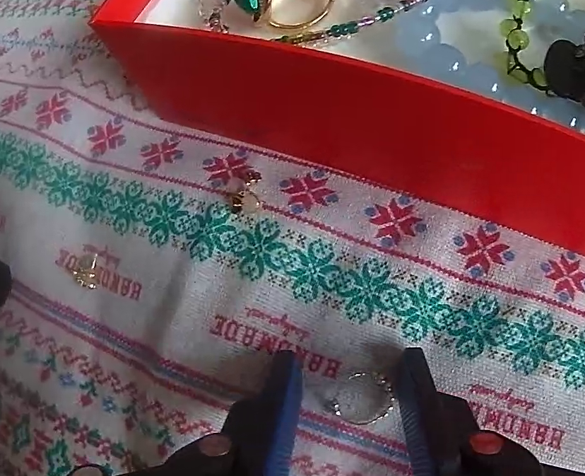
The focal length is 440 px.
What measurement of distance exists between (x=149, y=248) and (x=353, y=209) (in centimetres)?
6.7

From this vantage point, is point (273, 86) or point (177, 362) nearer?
point (273, 86)

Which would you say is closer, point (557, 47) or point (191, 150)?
point (557, 47)

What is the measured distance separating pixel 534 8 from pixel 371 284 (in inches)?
3.74

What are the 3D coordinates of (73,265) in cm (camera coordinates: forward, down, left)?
(14.3, 0.9, 7.9)

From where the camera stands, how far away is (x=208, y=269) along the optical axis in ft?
0.435

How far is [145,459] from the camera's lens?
0.118 m

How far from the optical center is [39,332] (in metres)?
0.137

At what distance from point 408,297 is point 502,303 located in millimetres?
28

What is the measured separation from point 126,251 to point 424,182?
9.9 centimetres

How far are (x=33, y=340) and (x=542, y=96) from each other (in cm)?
17.9

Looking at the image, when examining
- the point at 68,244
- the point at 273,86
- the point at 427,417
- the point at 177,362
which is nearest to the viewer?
the point at 427,417

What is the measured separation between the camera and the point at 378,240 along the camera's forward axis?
0.416 feet

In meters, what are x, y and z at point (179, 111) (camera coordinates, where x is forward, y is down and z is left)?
(0.144, -0.044, 0.040)

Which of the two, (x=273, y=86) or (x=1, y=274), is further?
(x=1, y=274)

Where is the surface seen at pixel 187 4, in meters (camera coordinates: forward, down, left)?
(0.128, -0.077, 0.037)

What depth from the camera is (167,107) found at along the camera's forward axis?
0.145 m

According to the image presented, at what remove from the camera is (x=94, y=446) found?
12.3cm

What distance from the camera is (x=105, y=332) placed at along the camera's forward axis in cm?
13.4

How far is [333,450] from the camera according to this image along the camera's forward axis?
0.112m

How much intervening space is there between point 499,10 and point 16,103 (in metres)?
0.190

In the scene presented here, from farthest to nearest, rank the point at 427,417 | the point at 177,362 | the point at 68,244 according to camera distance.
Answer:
the point at 68,244 > the point at 177,362 > the point at 427,417

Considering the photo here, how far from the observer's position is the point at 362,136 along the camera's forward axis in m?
0.111
